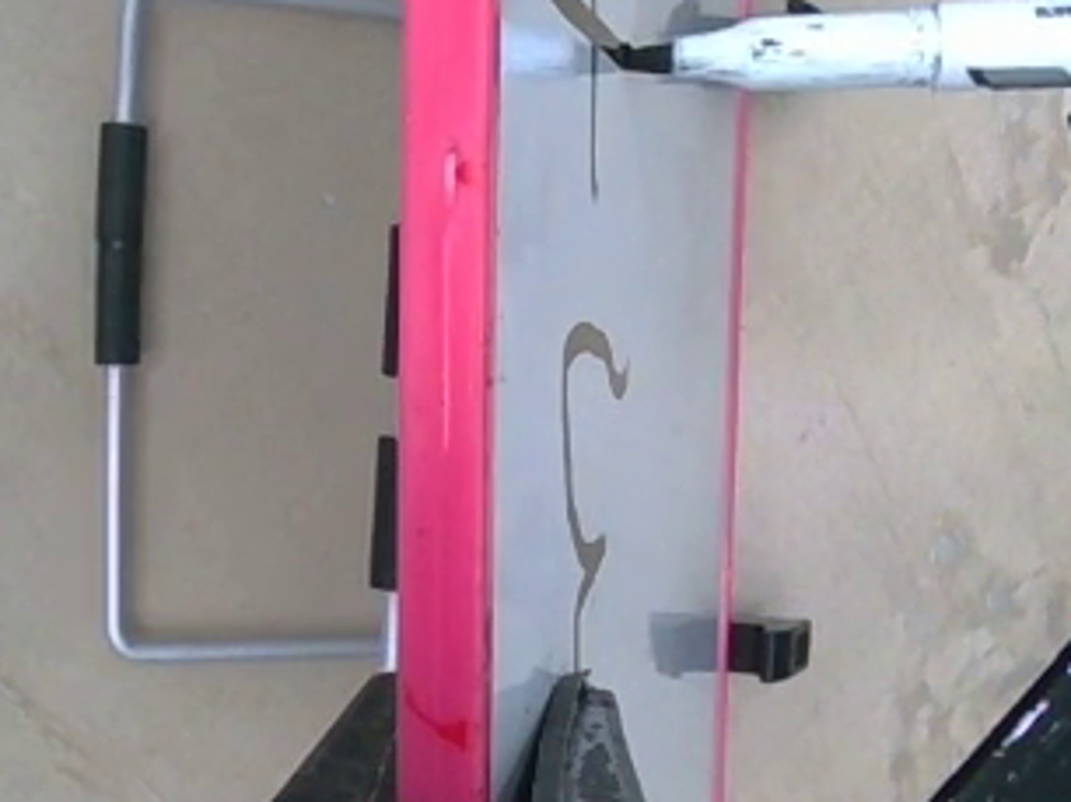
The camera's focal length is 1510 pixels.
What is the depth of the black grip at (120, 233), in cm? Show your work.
Actual span ≈ 5.3 cm
Edge pixels: (116, 366), (124, 124)
Apparent span = √((124 − 116)² + (366 − 124)²) = 242 px
Depth = focal length × actual span ÷ apparent span = 1510 × 5.3 ÷ 242 = 33.1 cm
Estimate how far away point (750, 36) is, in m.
0.167
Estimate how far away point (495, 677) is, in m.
0.106
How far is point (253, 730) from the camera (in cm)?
35.8
